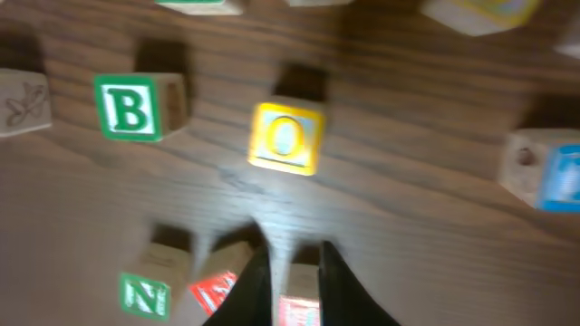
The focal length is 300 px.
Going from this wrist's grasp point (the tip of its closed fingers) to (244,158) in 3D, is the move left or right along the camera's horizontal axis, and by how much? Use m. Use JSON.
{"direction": "left", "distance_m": 0.024}

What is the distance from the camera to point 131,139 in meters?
0.140

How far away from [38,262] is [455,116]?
290 mm

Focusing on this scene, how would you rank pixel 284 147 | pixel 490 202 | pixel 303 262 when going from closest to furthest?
pixel 284 147 < pixel 490 202 < pixel 303 262

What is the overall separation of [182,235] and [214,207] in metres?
0.032

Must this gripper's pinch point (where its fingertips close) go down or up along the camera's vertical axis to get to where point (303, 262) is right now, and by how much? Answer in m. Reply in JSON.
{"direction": "down", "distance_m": 0.029}

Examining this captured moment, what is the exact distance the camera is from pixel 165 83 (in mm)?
138

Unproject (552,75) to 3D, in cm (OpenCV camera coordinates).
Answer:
(12.5, -4.1, 13.8)

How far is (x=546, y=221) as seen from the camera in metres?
0.160

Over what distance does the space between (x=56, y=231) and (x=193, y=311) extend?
110mm

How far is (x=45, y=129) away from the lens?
0.177 meters

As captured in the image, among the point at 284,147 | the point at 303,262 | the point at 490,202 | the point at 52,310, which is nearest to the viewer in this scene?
the point at 284,147

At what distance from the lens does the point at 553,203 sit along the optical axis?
0.415ft

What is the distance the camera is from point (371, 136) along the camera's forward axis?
156 millimetres

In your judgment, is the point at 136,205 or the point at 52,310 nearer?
the point at 136,205

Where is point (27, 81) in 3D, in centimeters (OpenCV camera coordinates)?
(-13.9, -4.3, 15.6)

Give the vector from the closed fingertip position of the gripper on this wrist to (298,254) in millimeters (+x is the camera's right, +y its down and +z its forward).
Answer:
(7, 23, 90)

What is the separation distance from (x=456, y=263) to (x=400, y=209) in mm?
51

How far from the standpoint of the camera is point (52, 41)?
0.159 meters

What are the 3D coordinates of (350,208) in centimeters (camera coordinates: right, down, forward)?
(3.7, 2.7, 17.1)

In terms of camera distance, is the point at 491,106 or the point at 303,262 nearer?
the point at 491,106

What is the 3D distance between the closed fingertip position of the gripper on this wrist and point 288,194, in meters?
0.079

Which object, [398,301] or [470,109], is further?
[398,301]

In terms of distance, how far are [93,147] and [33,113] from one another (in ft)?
0.109

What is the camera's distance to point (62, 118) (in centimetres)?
17.3

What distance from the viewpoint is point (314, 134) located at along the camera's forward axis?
12.9 cm

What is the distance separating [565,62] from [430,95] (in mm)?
60
